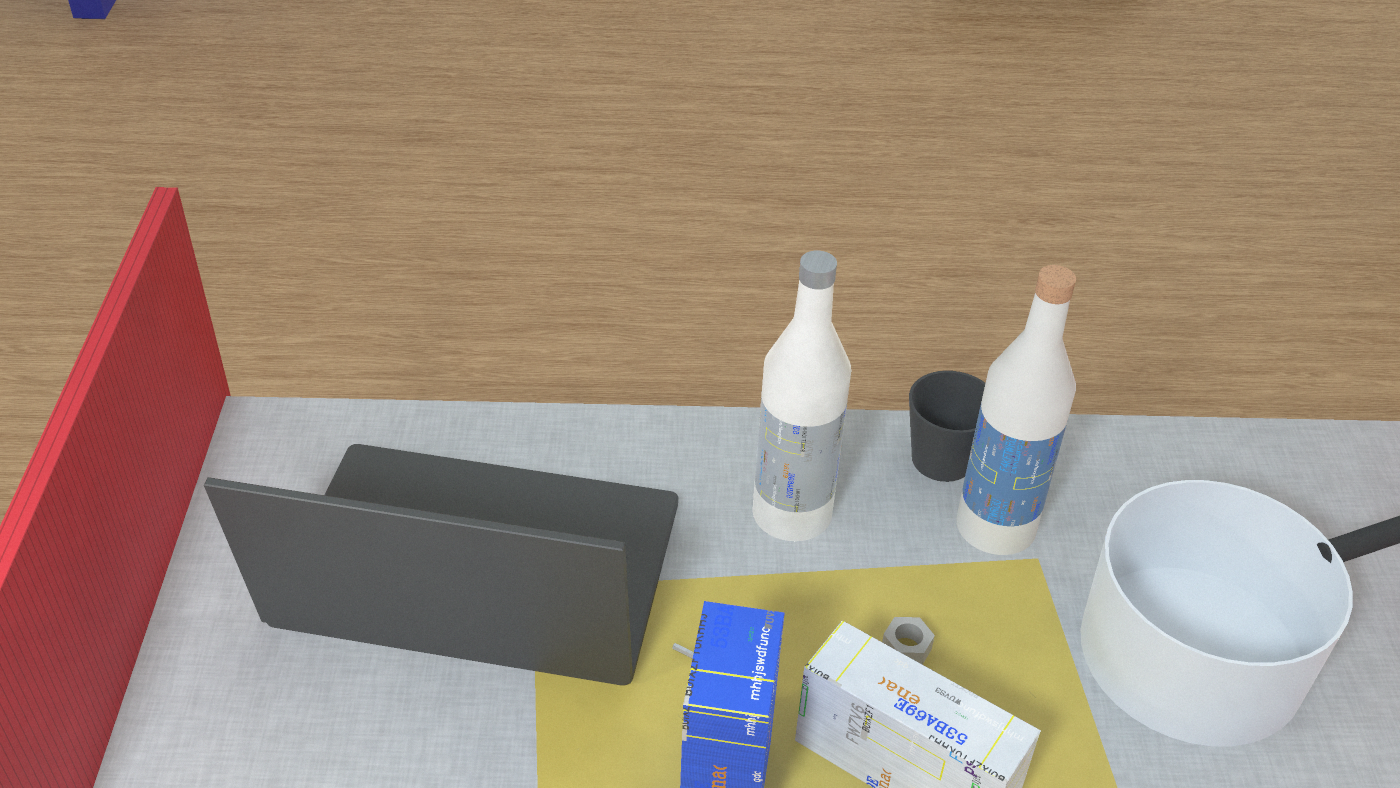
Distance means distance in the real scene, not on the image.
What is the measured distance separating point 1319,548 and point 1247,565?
0.087 metres

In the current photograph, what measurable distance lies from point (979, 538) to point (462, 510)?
482 mm

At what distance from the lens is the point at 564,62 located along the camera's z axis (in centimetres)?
317.7

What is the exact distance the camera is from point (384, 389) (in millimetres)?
2419

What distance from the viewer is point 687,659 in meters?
1.290

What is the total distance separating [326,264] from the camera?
2651mm

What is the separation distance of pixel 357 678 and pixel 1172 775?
683 mm

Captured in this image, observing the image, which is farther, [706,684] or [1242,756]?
[1242,756]

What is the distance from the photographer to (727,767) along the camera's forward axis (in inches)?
43.11

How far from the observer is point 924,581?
136.1 centimetres

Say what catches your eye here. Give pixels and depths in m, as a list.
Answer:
- laptop (457, 560): 1.157 m
- pot (1219, 603): 1.348 m

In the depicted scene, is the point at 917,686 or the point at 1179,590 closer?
the point at 917,686

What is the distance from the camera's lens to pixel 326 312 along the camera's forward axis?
2556 mm

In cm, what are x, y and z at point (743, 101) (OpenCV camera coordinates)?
(9.0, -60.6, 308.5)

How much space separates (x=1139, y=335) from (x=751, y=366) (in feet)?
2.236

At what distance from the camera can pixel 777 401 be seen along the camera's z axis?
128.4 cm

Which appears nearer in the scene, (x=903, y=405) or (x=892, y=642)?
(x=892, y=642)

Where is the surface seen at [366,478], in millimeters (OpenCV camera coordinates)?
(-318, 80, 1419)
